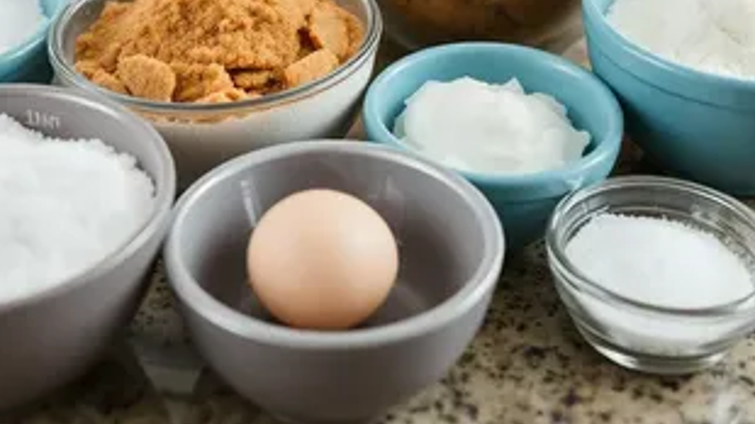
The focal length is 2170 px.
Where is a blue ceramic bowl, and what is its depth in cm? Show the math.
Position in the image: (534, 76)
Edge pixels: (383, 71), (612, 169)
Size in the image = sqrt((612 - 383)^2 + (169 - 71)^2) = 249 px
Real size ≈ 10.1 cm
Distance from the camera = focal length * real size / size in the image = 2170 * 10.1 / 249 = 88.0 cm
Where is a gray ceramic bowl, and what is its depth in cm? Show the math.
Position in the image: (339, 356)
Edge pixels: (176, 291), (498, 274)
Size in the image = sqrt((498 - 176)^2 + (291 - 274)^2) = 322 px
Real size ≈ 11.6 cm
Distance from the camera = focal length * real size / size in the image = 2170 * 11.6 / 322 = 78.2 cm
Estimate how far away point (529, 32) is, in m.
0.961
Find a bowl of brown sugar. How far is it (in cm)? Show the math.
Position in the image: (222, 52)
Edge pixels: (49, 47), (373, 54)
Size in the image = sqrt((373 - 49)^2 + (54 - 47)^2) = 324 px
Real size ≈ 12.9 cm
Distance from the camera = focal length * real size / size in the image = 2170 * 12.9 / 324 = 86.4 cm
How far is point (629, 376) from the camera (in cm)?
79.9
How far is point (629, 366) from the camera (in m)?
0.800
